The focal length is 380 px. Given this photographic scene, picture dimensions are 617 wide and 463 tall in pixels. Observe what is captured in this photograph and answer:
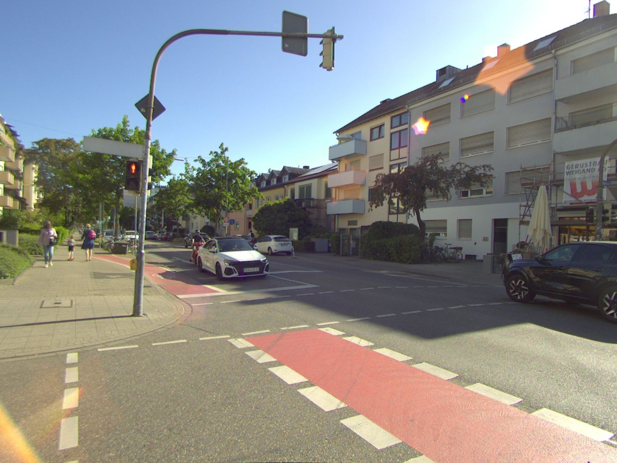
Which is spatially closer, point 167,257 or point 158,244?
point 167,257

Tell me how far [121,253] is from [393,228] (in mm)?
17415

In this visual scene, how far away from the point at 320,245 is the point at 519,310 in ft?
83.8

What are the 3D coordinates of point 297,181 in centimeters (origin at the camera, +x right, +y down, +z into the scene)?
(-135, -587, 4628)

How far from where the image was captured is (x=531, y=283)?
9680 mm

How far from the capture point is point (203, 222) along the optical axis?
257 feet

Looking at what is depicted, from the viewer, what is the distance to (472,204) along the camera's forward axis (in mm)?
27019

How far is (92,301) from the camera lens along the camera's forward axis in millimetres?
7918

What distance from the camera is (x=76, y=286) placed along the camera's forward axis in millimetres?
9398

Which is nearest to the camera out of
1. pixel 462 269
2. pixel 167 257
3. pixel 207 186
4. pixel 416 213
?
pixel 462 269

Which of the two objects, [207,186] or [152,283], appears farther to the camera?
[207,186]

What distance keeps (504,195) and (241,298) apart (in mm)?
21820

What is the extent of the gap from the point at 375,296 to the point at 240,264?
5.30 metres

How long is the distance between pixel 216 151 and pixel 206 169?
7.01ft

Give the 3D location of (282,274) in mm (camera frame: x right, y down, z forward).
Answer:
(-977, 1509, 14010)

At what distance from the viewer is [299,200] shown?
4565 centimetres

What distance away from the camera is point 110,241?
22.9 meters

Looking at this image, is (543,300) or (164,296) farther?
(543,300)

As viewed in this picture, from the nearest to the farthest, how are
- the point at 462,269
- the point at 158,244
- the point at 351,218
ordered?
the point at 462,269 → the point at 158,244 → the point at 351,218

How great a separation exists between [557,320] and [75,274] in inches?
494

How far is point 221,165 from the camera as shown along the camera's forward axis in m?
40.1

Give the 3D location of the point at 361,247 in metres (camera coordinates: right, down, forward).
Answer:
(3.49, 1.02, 25.60)

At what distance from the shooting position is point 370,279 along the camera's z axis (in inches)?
508
